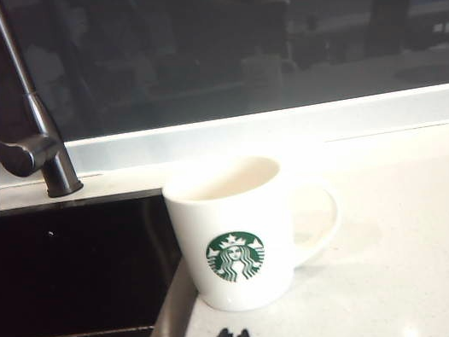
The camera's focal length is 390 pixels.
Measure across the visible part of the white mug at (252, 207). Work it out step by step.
Actual size: about 11.1 cm
Edges: (236, 158), (282, 295)
Size in the image = sqrt((282 - 236)^2 + (295 - 158)^2) = 145 px
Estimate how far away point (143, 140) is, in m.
0.604
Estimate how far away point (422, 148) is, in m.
0.508
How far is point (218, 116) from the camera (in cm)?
60.6
